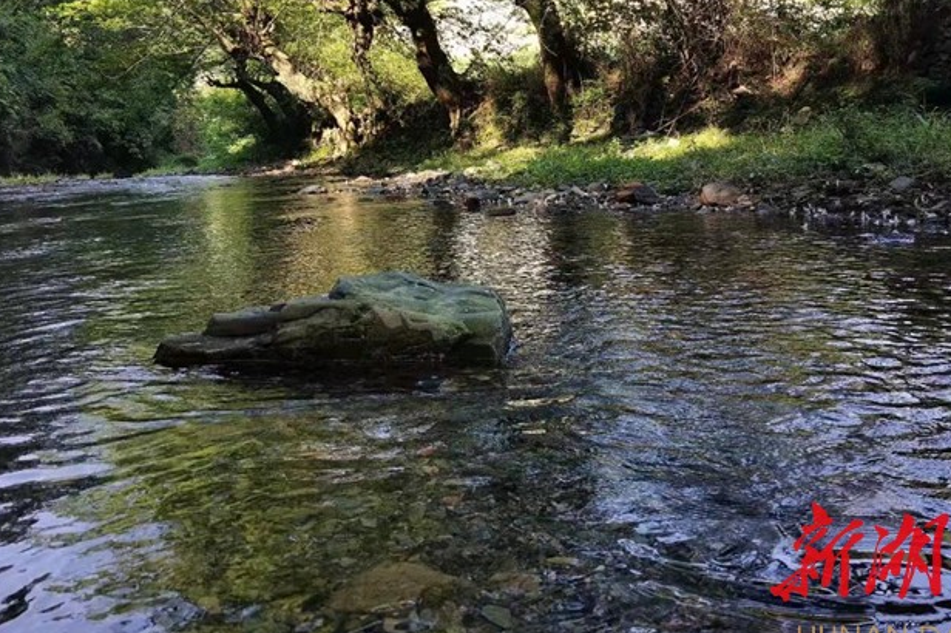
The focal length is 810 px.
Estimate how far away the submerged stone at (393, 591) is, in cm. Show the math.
Endpoints: (330, 605), (455, 577)
Real size: about 39.2 cm
Size in pixels = sqrt((455 - 330)^2 + (605 - 577)^2) = 128 px
Distance from the camera = focal length * real size / size in pixels = 810 * 39.2 / 128 = 248.1 cm
